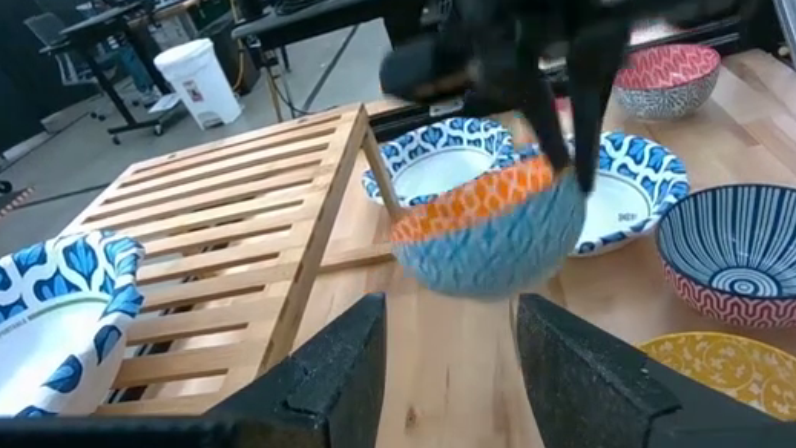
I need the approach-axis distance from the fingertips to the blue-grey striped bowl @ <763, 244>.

24.9 centimetres.

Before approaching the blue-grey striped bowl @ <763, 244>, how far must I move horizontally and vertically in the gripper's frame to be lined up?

Right 25.7 centimetres, down 8.3 centimetres.

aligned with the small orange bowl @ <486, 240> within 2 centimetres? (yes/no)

No.

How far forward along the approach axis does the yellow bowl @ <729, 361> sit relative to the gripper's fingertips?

14.0 centimetres.

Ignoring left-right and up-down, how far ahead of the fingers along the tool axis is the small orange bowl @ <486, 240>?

13.5 centimetres.

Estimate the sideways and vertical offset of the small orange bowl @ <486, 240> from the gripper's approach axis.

Right 2.9 centimetres, down 3.5 centimetres.

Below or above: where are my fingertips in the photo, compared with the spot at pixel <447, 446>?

Above.

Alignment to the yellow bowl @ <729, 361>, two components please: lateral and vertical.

Right 17.1 centimetres, down 11.1 centimetres.

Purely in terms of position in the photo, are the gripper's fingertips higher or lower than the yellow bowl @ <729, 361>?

Higher.

